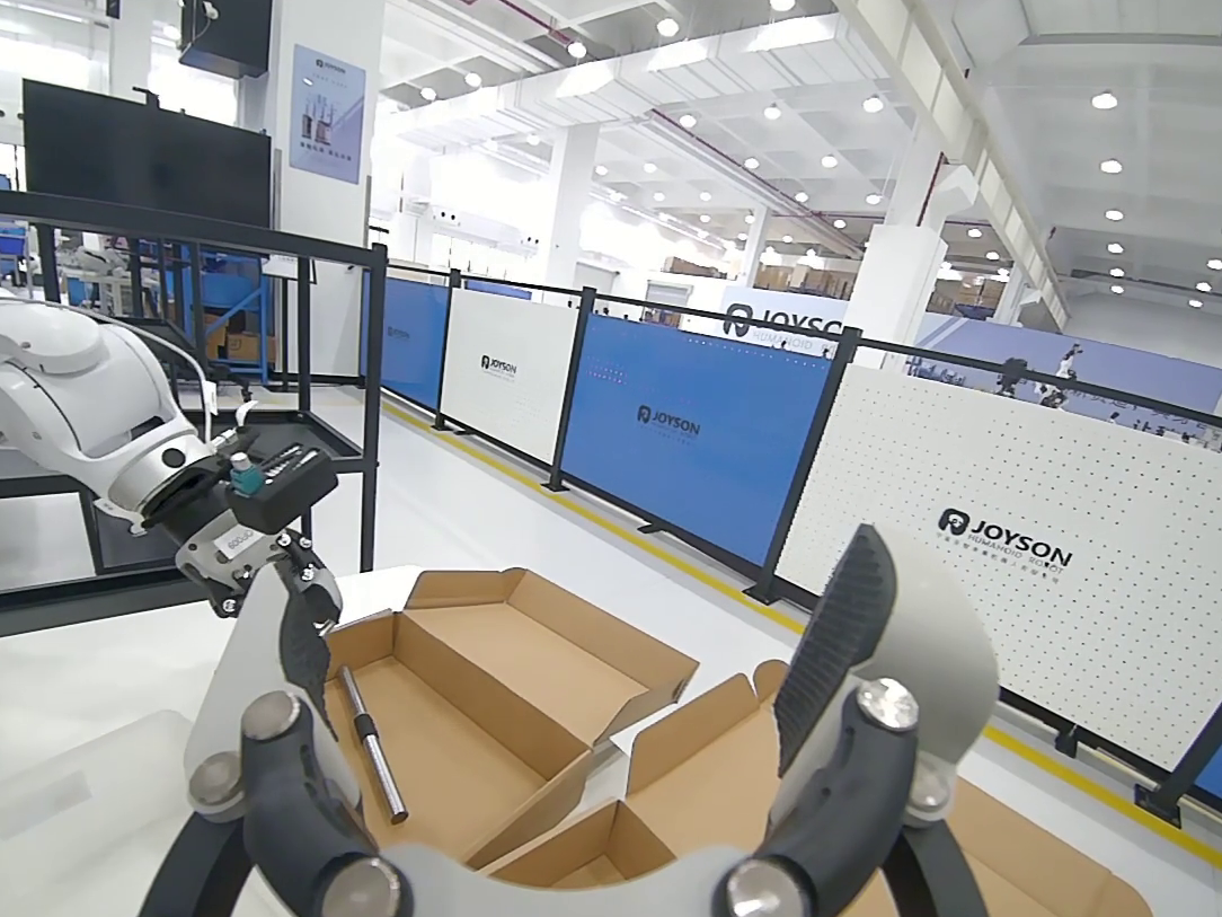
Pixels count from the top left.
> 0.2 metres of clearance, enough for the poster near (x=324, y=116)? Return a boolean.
false
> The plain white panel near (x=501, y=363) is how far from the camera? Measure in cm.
approx. 310.9 centimetres
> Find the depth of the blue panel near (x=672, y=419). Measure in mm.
approx. 2345 millimetres
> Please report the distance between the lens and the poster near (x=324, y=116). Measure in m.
approx. 2.528 metres
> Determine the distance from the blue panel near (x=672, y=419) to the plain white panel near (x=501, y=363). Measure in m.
approx. 1.233 metres
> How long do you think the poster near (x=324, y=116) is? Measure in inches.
approx. 21.9 inches
